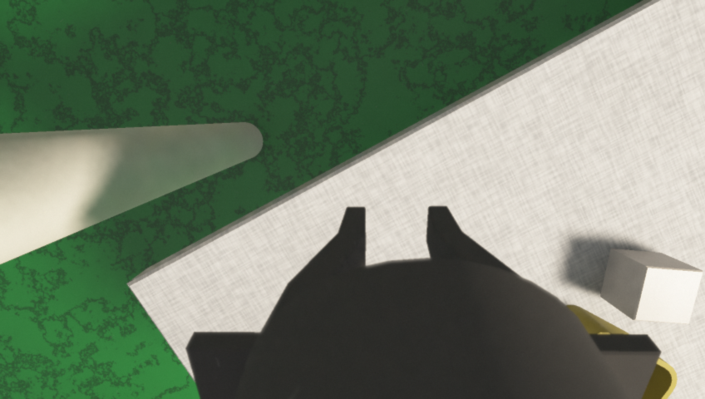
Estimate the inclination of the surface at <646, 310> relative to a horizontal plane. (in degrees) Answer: 0
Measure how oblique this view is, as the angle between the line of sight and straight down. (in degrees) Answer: 11
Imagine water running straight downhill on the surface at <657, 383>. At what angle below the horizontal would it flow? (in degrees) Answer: 90
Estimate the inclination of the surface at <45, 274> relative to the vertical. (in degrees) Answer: 90
